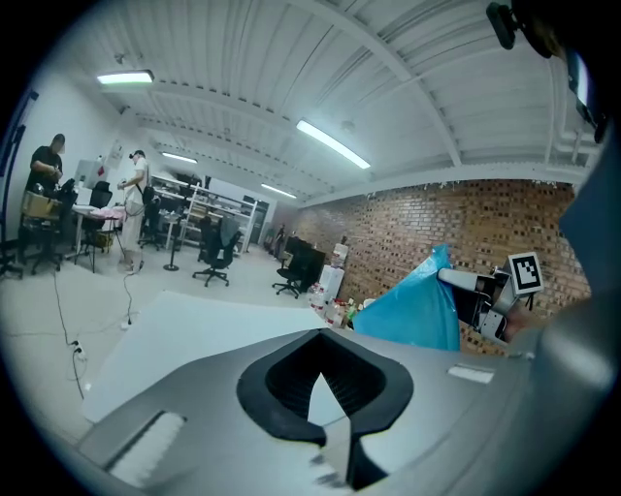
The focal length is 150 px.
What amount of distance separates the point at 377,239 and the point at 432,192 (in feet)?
3.45

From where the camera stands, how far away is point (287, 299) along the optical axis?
8.445 feet

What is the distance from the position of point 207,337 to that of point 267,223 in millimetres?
5307

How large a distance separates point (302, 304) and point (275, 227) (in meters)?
3.61

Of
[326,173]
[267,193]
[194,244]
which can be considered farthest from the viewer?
[267,193]

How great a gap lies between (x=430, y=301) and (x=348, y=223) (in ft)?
9.31

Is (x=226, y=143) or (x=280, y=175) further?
(x=280, y=175)

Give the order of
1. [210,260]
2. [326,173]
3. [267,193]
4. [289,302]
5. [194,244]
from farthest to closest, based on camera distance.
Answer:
[267,193], [194,244], [326,173], [289,302], [210,260]

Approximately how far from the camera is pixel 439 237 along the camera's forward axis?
140.3 cm

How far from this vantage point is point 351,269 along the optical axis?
256.4 centimetres

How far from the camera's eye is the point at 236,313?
1.873 feet

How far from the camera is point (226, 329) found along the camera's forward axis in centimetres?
45.1

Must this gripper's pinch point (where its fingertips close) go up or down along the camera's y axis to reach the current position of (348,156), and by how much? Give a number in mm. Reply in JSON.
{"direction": "up", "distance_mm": 1324}

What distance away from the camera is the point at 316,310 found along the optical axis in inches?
84.15

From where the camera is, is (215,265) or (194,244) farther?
(194,244)

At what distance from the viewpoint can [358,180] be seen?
2.91 metres

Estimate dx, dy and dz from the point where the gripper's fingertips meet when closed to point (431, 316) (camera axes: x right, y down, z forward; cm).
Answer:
(21.2, 6.8, 10.3)

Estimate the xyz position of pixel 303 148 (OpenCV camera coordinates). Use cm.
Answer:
(-16.7, -195.3, 246.1)

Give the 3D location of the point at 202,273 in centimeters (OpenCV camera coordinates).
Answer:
(-188.7, 39.8, 216.5)

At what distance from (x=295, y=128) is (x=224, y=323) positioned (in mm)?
2630

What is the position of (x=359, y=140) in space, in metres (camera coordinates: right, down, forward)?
(0.713, -1.654, 1.841)

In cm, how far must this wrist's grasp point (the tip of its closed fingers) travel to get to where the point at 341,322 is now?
203.8

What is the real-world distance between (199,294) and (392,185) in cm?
340.4

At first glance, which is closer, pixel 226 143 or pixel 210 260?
pixel 210 260

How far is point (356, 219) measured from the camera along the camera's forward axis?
2746 millimetres

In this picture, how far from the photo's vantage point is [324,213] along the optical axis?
3869mm

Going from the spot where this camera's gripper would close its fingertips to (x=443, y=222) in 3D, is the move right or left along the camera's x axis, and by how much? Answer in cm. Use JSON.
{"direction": "right", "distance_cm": 155.1}
